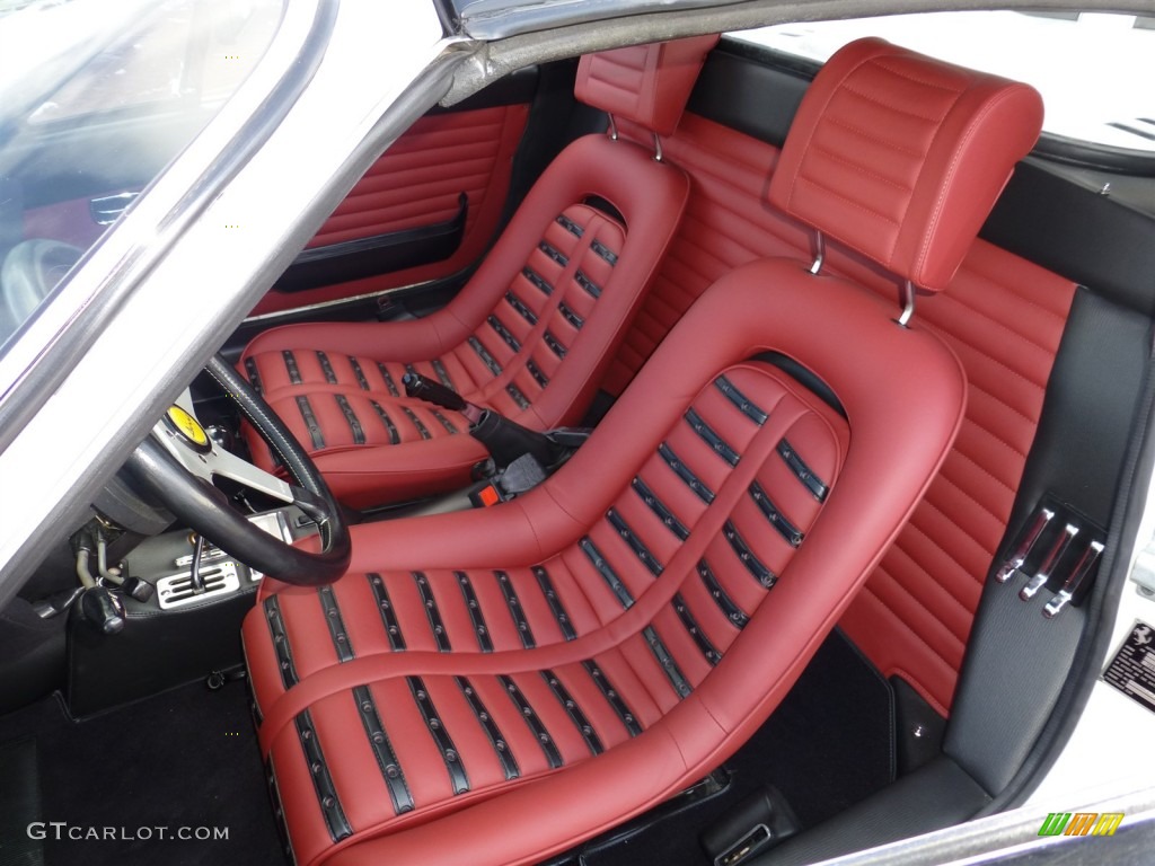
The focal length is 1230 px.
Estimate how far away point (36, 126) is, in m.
1.098
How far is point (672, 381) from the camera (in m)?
1.547
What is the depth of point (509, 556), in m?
1.616
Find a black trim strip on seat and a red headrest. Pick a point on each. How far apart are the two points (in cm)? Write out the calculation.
Black trim strip on seat: at (323, 779), depth ≈ 132.9 cm
Red headrest: at (904, 155), depth ≈ 124.8 cm
Gap across the image ≈ 89.1 cm
Depth gap = 132.9 − 124.8 = 8.1 cm
Straight-line distance = √(gap across the image² + depth gap²) = √(89.1² + 8.1²) = 89.5 cm
